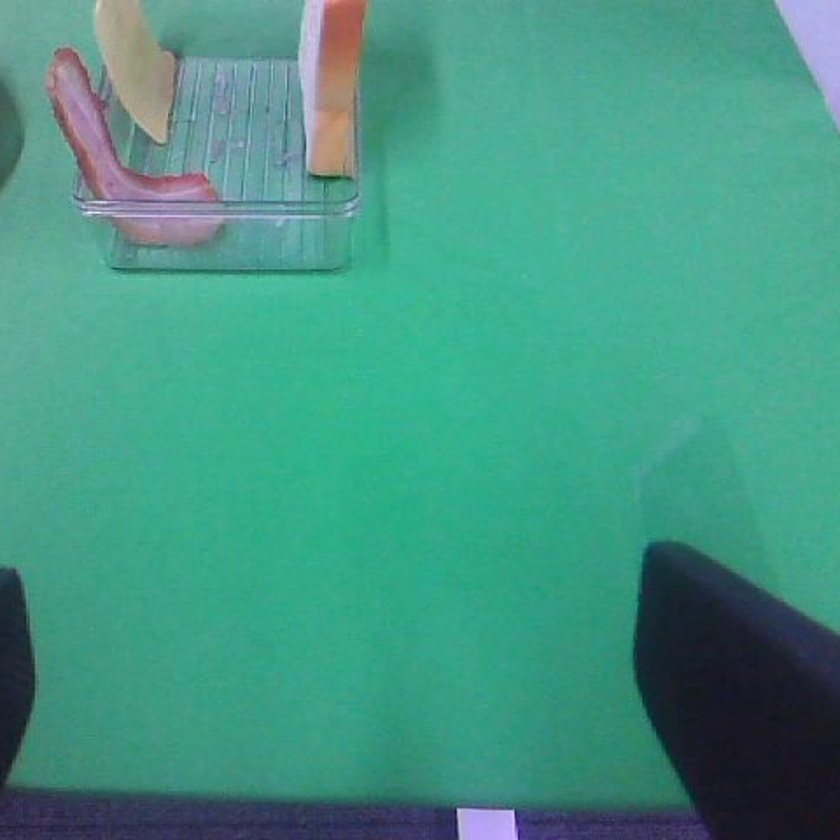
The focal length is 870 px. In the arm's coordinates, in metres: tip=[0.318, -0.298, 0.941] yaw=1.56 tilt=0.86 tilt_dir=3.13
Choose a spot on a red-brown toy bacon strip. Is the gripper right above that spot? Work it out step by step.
Red-brown toy bacon strip: at (77, 105)
Going straight down, the gripper lands at: (306, 769)
Offset right in the image ≈ -0.105 m
Offset up in the image ≈ 0.276 m
Image right, in the arm's axes = (cos(yaw), sin(yaw)) = (cos(1.56), sin(1.56)) = (0.011, 1.000)
Image up, in the arm's axes = (-sin(yaw), cos(yaw)) = (-1.000, 0.011)
Move = offset right × image right + offset up × image up = -0.105 × (0.011, 1.000) + 0.276 × (-1.000, 0.011) = (-0.277, -0.102) m
New position = tip + move = (0.318, -0.298) + (-0.277, -0.102) = (0.041, -0.400) m
Distance to move = √((-0.277)² + (-0.102)²) = 0.295 m
Lined up (within 0.02 m)? 0.295 ≥ 0.02, so no
